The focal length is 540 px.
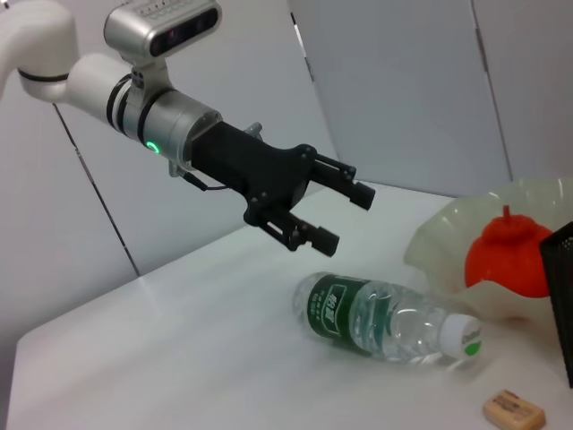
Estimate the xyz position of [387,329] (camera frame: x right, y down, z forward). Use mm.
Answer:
(75, 90, 433)

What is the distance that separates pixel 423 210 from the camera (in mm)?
737

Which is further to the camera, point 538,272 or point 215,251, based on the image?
point 215,251

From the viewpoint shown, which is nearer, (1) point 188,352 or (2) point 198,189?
(1) point 188,352

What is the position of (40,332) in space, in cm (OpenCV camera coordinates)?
(-37.0, 17.2, 80.6)

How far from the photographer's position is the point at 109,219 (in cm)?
87.2

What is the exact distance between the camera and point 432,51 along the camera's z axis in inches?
25.74

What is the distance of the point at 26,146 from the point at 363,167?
52.9cm

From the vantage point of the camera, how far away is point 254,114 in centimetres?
92.4

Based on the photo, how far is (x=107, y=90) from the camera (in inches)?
17.04

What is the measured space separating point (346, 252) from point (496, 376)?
1.046ft

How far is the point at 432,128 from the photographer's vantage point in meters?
0.718

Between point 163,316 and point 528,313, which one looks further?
point 163,316

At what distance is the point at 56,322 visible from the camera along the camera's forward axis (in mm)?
818

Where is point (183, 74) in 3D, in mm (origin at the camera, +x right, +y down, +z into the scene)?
(-174, -226, 869)

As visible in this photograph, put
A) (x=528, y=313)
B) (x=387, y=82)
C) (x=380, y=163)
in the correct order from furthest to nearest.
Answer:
(x=380, y=163) → (x=387, y=82) → (x=528, y=313)

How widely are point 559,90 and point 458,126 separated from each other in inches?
6.14

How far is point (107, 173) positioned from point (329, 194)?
36.8 cm

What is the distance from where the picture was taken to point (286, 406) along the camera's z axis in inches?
17.67

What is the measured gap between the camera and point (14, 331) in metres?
0.848

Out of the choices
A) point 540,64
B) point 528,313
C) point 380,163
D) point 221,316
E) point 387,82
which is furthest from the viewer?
point 380,163

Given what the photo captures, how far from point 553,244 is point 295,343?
274 millimetres

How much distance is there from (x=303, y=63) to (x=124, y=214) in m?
0.395
